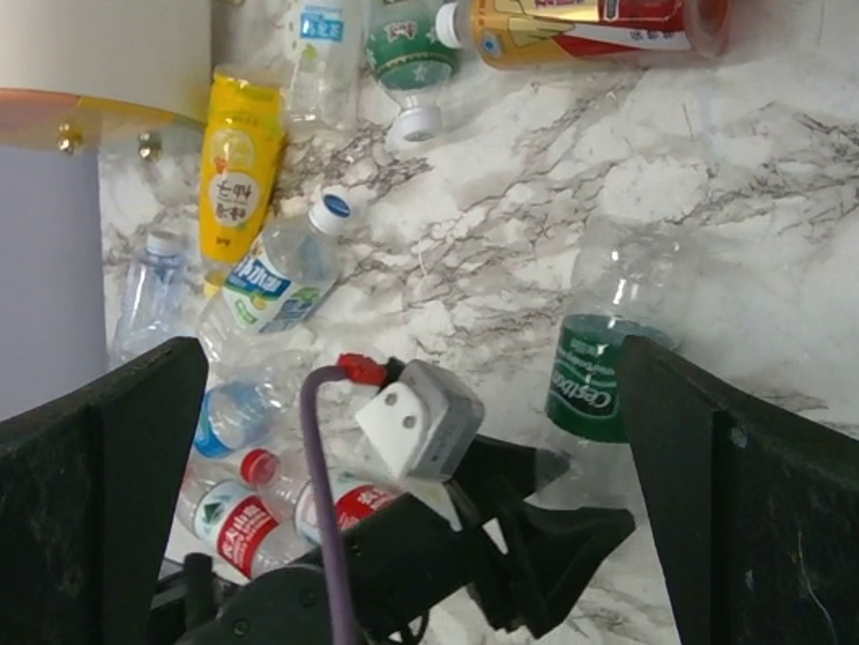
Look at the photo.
**In image coordinates where x increases rightward, what sign, negative or positive, does the horizontal displacement from the green label at (583, 400) to the blue label at (320, 28) have?**
negative

**Suppose the photo is turned upside down. Does the blue label at (320, 28) end up nearer the bottom than the green label at (583, 400)?**
yes

**If a tracker's offset is estimated x minus true x (rightward positive), and it put the estimate on the green label at (583, 400) when the truth was the blue label at (320, 28), is the offset negative or positive?**
positive

**Sweeping upward from the bottom border of the picture, would the blue label at (320, 28) be reached after the green label at (583, 400)?**
yes

